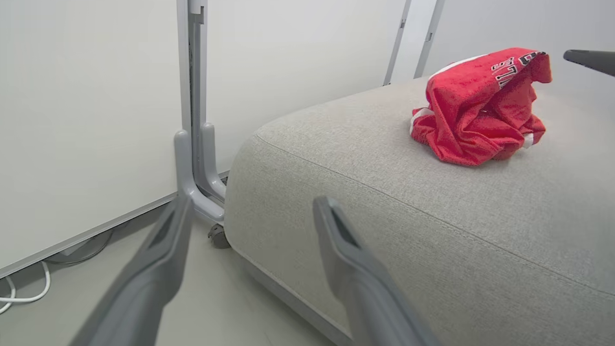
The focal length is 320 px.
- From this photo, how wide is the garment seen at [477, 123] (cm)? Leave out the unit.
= 15.8
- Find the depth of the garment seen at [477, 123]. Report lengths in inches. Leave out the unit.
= 15.3
